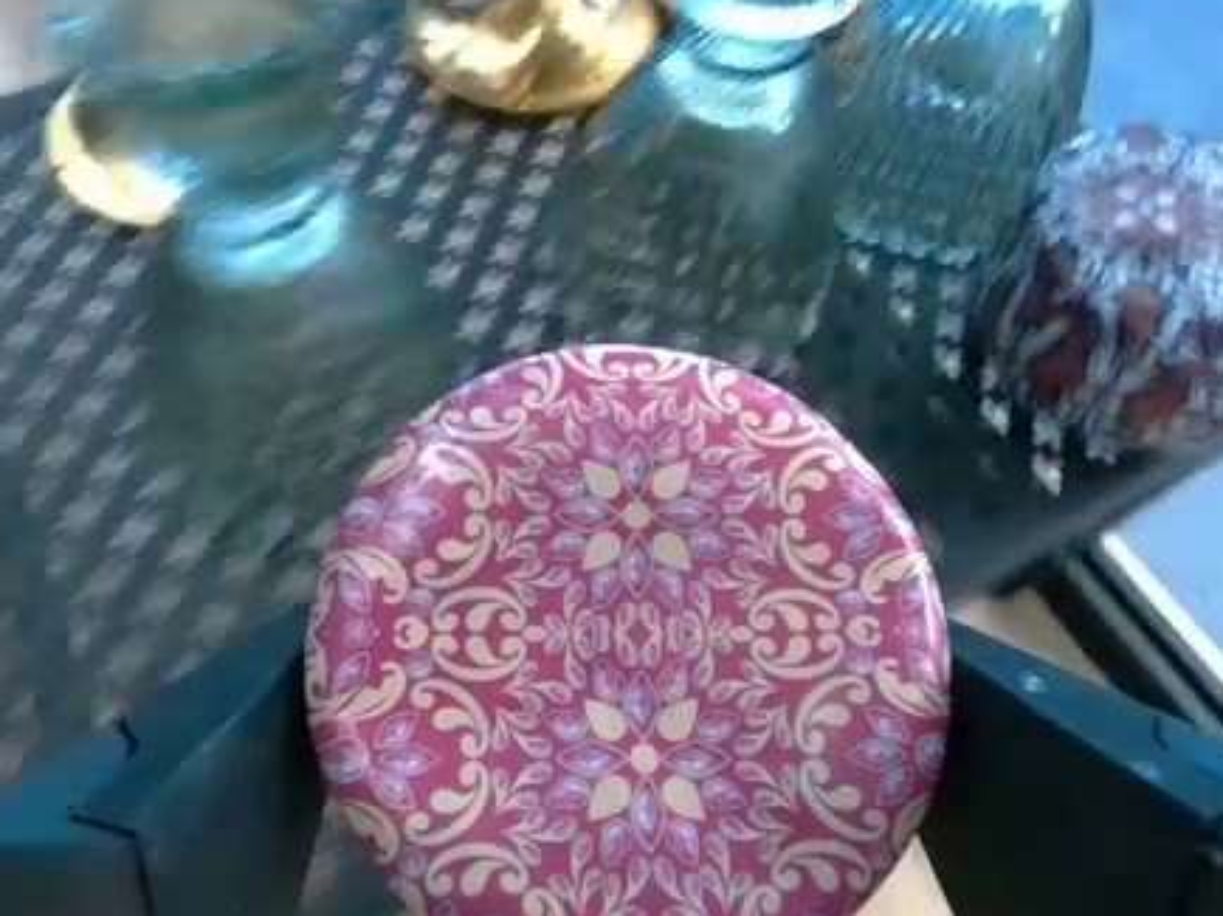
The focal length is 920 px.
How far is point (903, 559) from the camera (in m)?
0.087
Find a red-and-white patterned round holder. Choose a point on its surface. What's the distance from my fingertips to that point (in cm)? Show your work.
Where the fingertips would meet: pixel (623, 638), depth ≈ 10.9 cm
Red-and-white patterned round holder: pixel (626, 658), depth ≈ 8.6 cm
Forward = object depth − fingertip depth = 8.6 − 10.9 = -2.3 cm
Right of the fingertips ≈ -0.2 cm
Down from the fingertips ≈ -0.2 cm
Straight-line distance = √(forward² + right² + down²) = √((-2.3)² + (-0.2)² + (-0.2)²) = 2.3 cm
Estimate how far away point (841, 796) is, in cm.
8.2
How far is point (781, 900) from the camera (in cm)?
8.0
